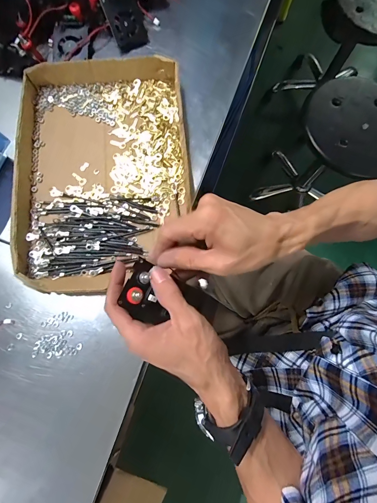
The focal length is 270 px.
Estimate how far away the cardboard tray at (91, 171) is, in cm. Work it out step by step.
Endpoints: (102, 59), (102, 294)
Actual size ≈ 32.8 cm
Apparent size = 294 - 59 = 235 px
Depth = focal length · actual size / apparent size = 270 · 32.8 / 235 = 37.7 cm
